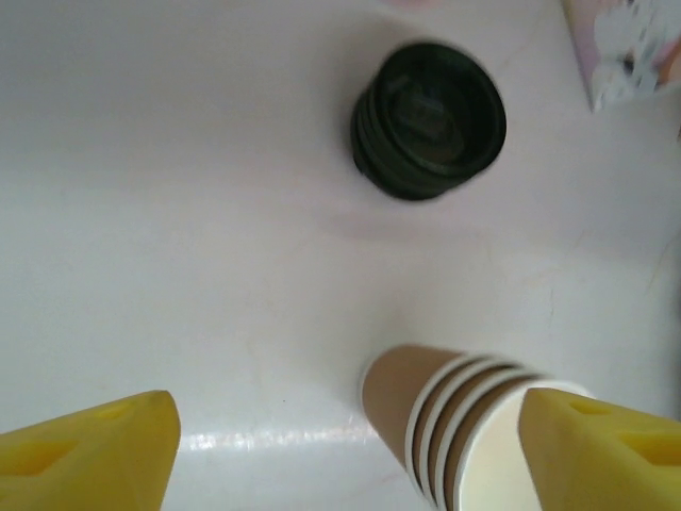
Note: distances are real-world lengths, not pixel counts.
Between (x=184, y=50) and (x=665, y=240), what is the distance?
0.463m

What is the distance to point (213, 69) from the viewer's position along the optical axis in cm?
25.6

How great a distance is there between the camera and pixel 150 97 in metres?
0.243

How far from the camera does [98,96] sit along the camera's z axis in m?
0.233

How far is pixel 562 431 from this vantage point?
7.7cm

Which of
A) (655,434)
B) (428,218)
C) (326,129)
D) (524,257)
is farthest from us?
(524,257)

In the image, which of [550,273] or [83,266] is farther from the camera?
[550,273]

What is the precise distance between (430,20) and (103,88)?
0.233 metres

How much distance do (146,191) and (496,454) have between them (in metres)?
0.226

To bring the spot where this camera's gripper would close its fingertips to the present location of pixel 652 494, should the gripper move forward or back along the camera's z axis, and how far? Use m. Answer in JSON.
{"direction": "back", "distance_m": 0.038}

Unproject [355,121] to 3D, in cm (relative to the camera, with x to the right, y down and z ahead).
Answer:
(0.9, -8.3, 26.3)

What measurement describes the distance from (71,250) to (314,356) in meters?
0.157

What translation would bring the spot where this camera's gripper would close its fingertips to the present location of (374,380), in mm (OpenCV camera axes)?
(20, 47, 179)

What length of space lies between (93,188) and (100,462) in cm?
20.6

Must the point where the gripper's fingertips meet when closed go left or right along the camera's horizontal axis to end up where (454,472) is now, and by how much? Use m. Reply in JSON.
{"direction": "right", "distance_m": 0.045}

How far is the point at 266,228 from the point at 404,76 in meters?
0.129

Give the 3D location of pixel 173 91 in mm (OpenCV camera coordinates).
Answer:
(-100, -98, 248)

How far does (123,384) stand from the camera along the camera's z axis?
23.7 cm

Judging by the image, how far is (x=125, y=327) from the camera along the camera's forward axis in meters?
0.238

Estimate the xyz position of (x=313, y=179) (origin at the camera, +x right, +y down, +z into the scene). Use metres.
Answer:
(-0.019, -0.050, 0.280)

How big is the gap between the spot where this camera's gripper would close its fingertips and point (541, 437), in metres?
0.040

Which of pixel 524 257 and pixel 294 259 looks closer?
pixel 294 259

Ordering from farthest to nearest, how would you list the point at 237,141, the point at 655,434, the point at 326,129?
1. the point at 326,129
2. the point at 237,141
3. the point at 655,434

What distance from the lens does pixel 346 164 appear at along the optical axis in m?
0.289

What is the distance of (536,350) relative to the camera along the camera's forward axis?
352mm

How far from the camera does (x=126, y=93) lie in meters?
0.239

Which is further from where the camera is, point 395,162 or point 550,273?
point 550,273
